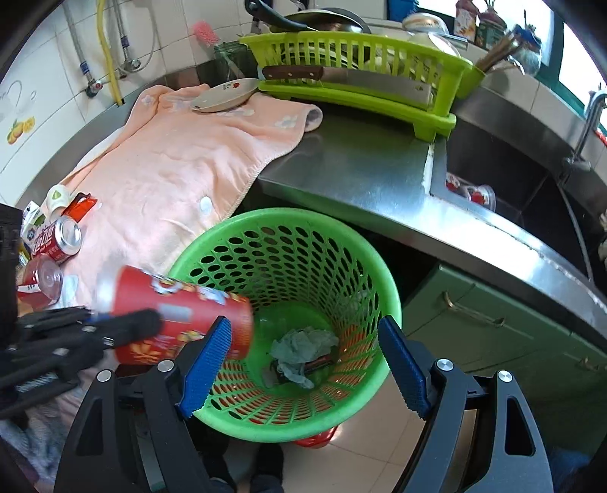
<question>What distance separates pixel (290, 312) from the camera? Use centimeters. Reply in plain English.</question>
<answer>It's 47.1 cm away.</answer>
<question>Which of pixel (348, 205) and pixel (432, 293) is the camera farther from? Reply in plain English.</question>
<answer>It's pixel (432, 293).</answer>
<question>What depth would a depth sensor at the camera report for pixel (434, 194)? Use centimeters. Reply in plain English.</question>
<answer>Pixel (434, 194) sits about 26.4 cm away.</answer>
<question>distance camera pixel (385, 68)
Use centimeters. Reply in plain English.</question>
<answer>The depth is 26.4 cm.</answer>
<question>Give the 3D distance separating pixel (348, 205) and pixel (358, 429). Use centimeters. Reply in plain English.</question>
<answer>I'd say 86.3 cm.</answer>
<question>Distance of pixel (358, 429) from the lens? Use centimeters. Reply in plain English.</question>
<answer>The depth is 70.6 cm.</answer>
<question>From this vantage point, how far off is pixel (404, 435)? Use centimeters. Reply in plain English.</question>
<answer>Looks like 66.6 cm.</answer>
